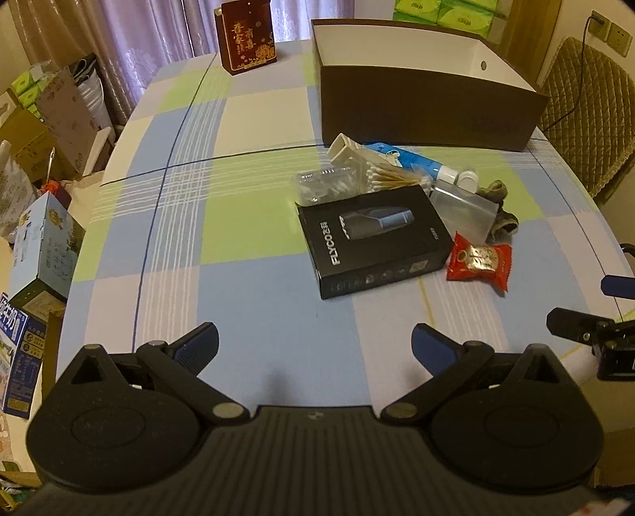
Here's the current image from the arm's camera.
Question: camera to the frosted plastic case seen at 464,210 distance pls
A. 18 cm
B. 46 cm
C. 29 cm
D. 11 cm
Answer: C.

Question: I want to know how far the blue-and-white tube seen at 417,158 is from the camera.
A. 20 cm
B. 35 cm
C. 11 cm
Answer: B.

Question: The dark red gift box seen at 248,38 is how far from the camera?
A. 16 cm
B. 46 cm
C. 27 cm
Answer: B.

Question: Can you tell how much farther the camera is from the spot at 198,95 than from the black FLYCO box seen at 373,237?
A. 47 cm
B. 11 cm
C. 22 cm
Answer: C.

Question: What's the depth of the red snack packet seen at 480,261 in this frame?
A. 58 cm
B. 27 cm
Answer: B.

